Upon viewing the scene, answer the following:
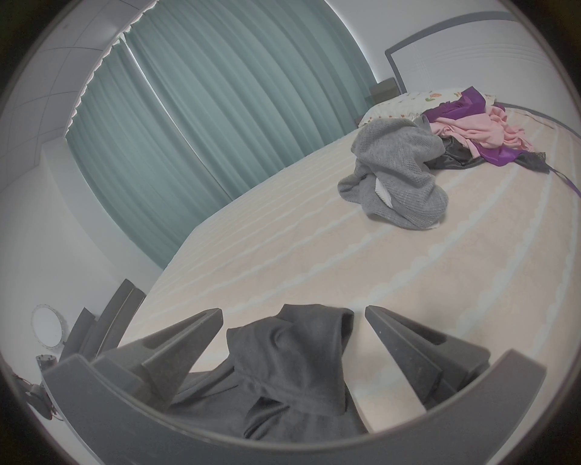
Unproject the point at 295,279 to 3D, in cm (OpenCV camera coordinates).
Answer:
(0.8, 6.9, 22.4)

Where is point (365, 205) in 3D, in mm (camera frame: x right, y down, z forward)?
(116, -42, 227)

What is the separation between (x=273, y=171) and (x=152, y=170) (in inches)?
49.94

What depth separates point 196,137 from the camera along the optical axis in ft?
3.662

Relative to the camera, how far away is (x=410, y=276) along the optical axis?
137mm

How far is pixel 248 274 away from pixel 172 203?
1.686 meters

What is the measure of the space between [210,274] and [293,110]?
1.326m

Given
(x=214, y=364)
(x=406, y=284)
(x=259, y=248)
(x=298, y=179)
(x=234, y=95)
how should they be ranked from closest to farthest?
(x=406, y=284), (x=214, y=364), (x=259, y=248), (x=298, y=179), (x=234, y=95)

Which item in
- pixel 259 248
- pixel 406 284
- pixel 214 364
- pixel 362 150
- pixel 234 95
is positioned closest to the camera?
pixel 406 284

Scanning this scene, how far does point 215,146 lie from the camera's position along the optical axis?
118.4 cm

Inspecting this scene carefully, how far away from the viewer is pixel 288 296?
206 millimetres

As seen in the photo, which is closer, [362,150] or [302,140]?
[362,150]

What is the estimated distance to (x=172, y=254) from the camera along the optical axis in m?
1.799

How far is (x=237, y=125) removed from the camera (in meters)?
1.106

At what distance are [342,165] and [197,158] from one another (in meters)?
1.342

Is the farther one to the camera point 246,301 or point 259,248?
point 259,248

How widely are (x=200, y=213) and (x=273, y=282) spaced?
159.5 cm

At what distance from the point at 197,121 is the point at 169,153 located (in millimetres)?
425

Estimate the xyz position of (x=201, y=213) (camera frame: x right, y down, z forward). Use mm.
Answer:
(-934, -206, 1518)

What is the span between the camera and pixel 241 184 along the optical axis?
139.0 centimetres

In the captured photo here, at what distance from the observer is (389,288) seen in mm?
142

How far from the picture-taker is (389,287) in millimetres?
143

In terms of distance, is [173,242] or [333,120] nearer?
[333,120]
